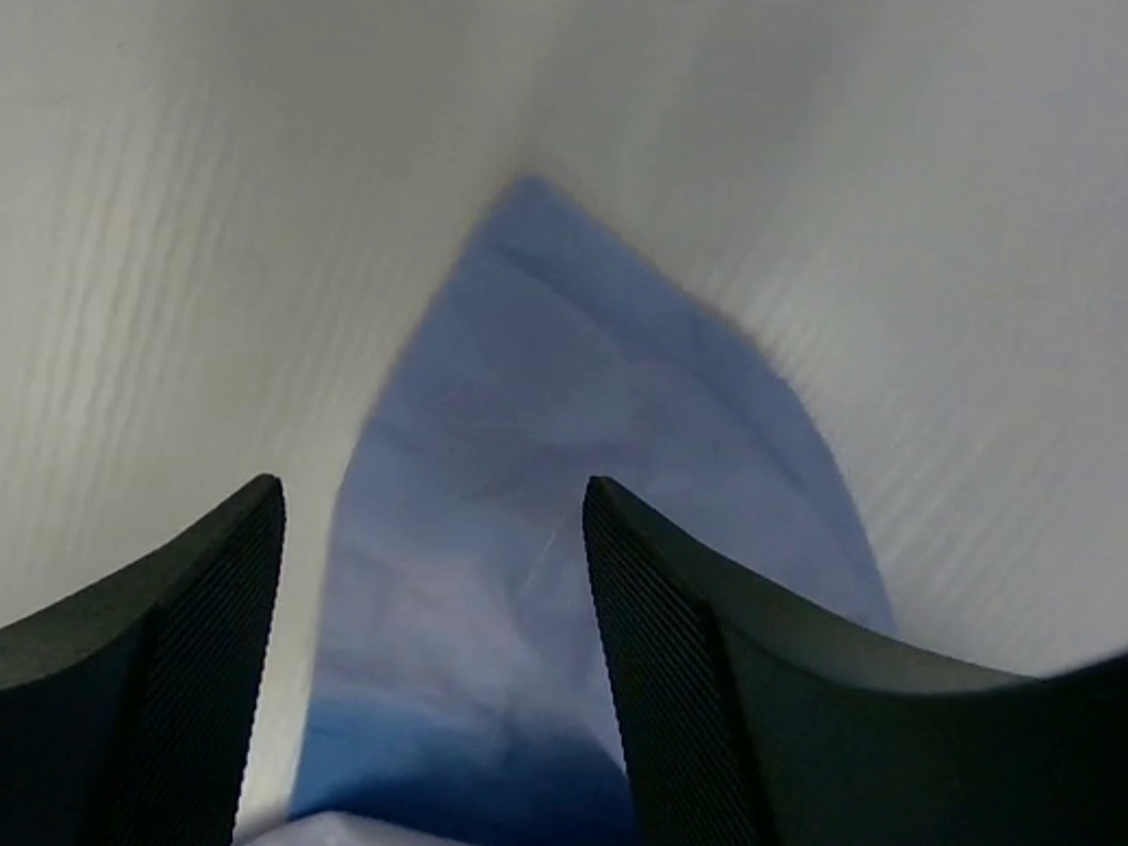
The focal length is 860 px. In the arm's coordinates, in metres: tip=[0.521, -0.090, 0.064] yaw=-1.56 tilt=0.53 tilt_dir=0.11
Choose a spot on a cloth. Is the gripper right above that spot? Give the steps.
Cloth: at (557, 366)
Spot straight below the gripper: (440, 424)
Offset right in the image ≈ 0.023 m
Offset up in the image ≈ 0.015 m
Image right, in the arm's axes = (cos(yaw), sin(yaw)) = (cos(-1.56), sin(-1.56)) = (0.011, -1.000)
Image up, in the arm's axes = (-sin(yaw), cos(yaw)) = (1.000, 0.011)
Move = offset right * image right + offset up * image up = 0.023 * (0.011, -1.000) + 0.015 * (1.000, 0.011) = (0.015, -0.023) m
New position = tip + move = (0.521, -0.090) + (0.015, -0.023) = (0.536, -0.113) m
Length of the move = sqrt(0.015^2 + (-0.023)^2) = 0.027 m
Lined up (within 0.02 m)? 0.027 >= 0.02, so no
